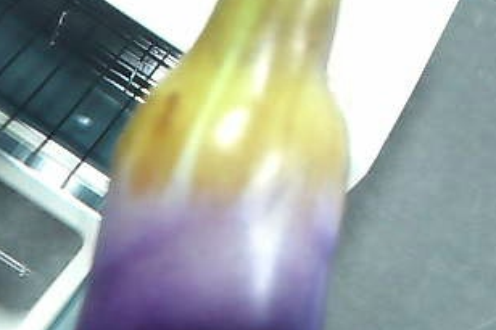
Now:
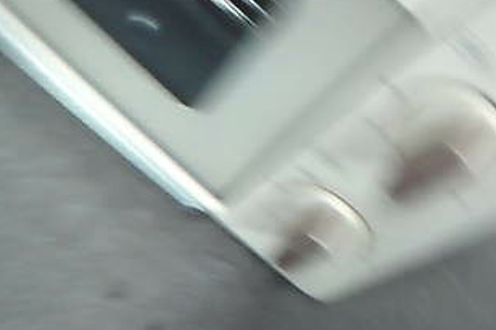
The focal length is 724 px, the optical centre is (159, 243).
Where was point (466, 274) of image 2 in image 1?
[350, 272]
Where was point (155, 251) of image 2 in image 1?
hidden
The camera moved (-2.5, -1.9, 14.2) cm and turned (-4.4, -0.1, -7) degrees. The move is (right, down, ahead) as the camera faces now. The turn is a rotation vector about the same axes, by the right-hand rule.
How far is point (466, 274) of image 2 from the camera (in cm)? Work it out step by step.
Same point in image 1: (350, 272)
Lens distortion: small
With the camera's turn undone = (350, 272) rotated by (4.4, 0.1, 7) degrees = (350, 240)
Parallax in x = 350 - 466 = -116 px
Pixels from centre = 350 - 159 = 191 px
Depth = (focal length * move right - pixels from centre * move ahead) / parallax = (724 * (-2.5) - 191 * 14.2) / (-116) = (-1810 - 2712.2) / (-116) = -4522.2 / (-116) = 39.0 cm
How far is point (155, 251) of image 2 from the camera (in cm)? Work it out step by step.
Same point in image 1: hidden, so can't triangulate
Depth by eye ~ 34.0 cm
